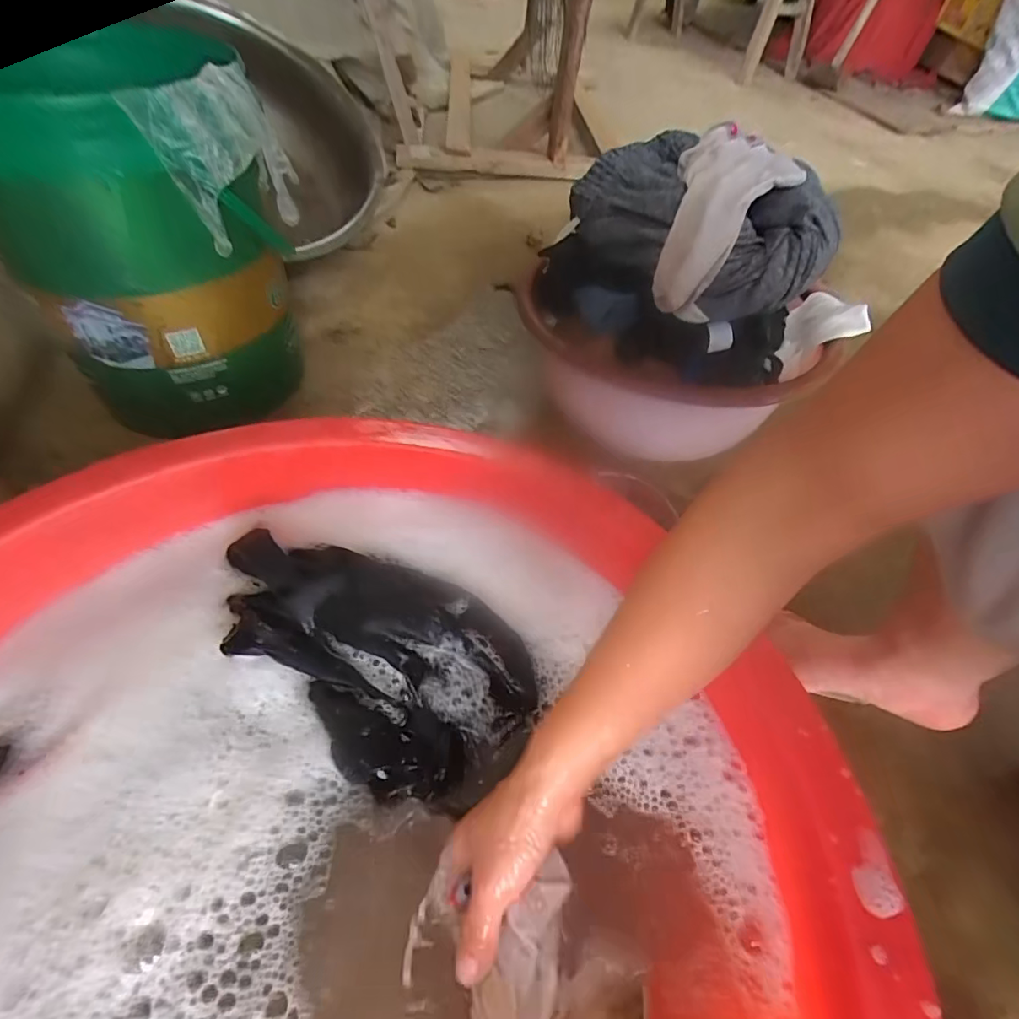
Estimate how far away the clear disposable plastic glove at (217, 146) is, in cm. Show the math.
Edge pixels: (147, 87), (228, 256)
Real span ≈ 17.3 cm
Span in the image = √((228 − 147)² + (256 − 87)²) = 187 px
Focal length ≈ 520 px
Depth = focal length × real span ÷ span in the image = 520 × 17.3 ÷ 187 = 48.1 cm
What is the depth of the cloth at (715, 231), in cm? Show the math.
Edge pixels: (768, 143), (655, 305)
Real span ≈ 19.9 cm
Span in the image = √((768 − 655)² + (305 − 143)²) = 198 px
Depth = focal length × real span ÷ span in the image = 520 × 19.9 ÷ 198 = 52.3 cm
